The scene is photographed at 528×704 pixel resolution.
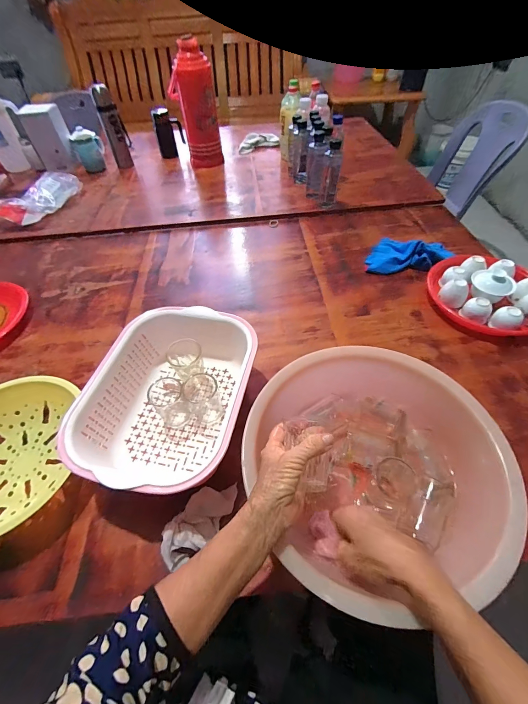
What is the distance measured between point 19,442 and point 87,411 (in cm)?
20.1

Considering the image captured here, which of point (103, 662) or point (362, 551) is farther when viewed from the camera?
point (362, 551)

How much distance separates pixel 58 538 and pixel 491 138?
1.684m

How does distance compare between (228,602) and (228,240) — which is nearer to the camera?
(228,602)

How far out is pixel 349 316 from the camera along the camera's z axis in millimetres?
663

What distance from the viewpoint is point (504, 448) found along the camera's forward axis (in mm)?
376

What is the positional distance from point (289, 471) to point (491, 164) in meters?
1.399

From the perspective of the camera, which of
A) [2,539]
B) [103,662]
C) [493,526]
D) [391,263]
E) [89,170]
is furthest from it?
[89,170]

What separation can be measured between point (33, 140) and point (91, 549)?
1.420 m

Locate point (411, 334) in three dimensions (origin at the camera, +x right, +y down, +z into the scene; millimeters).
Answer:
(302, -36, 621)

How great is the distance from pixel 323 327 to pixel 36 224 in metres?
0.970

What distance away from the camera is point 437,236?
83.3 cm

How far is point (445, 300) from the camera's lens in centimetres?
67.0

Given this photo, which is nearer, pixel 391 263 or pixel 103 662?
pixel 103 662

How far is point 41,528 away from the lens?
17.53 inches

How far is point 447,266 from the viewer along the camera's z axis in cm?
72.1

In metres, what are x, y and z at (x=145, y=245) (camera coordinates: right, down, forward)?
(-0.342, -0.305, 0.871)

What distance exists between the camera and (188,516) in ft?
1.377

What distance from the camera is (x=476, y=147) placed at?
1187 millimetres

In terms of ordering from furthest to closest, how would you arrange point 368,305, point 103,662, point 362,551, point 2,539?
1. point 368,305
2. point 2,539
3. point 362,551
4. point 103,662

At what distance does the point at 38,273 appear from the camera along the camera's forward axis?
82.5cm

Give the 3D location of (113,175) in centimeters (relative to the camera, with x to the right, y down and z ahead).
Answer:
(-59.7, -70.1, 120.4)

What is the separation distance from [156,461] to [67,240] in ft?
2.719
